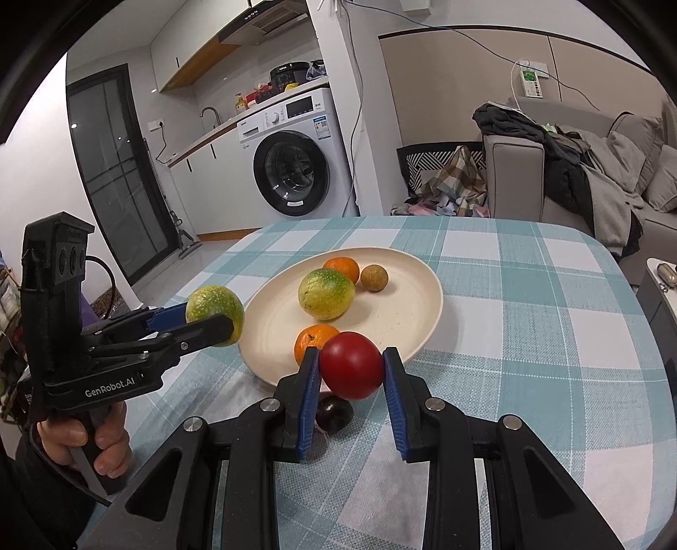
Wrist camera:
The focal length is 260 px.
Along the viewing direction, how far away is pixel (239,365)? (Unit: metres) The camera depth at pixel (239,365) is 0.233 meters.
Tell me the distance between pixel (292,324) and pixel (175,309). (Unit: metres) Pixel (175,309) lies at a distance from pixel (292,324) of about 0.119 meters.
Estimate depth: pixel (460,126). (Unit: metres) The depth of pixel (460,126) is 1.168 meters.
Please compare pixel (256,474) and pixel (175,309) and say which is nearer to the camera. Between pixel (175,309) and pixel (256,474), the nearer to the camera turns out to be pixel (256,474).
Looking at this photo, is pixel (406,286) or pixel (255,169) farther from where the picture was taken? Comparing pixel (255,169) and pixel (406,286), the more distant object is pixel (255,169).
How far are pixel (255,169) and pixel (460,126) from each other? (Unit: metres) The distance separating pixel (255,169) and pixel (460,126) is roughly 1.184 meters.
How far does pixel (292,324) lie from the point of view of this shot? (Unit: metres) In camera coordinates, pixel (292,324) has a depth of 0.260 meters.
